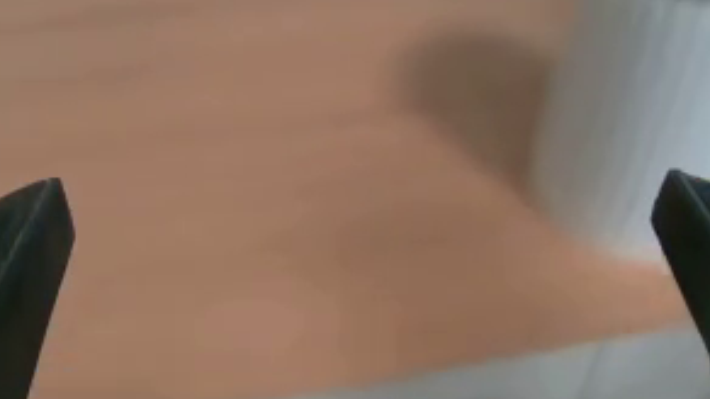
Prompt: At what distance from the camera does the holder at (x=665, y=96) appear?
Response: 0.461 m

Prompt: The spot at (x=626, y=66) or the spot at (x=52, y=25): which one is nearer the camera?
Response: the spot at (x=626, y=66)

Prompt: Judging from the image, how far is the holder at (x=665, y=96) from the spot at (x=626, y=66)?
Response: 0.028 m

Prompt: What's the distance to the spot at (x=193, y=281) from the camera position?
Response: 0.529 m

Prompt: the depth at the spot at (x=684, y=149)?
Response: 0.482 m

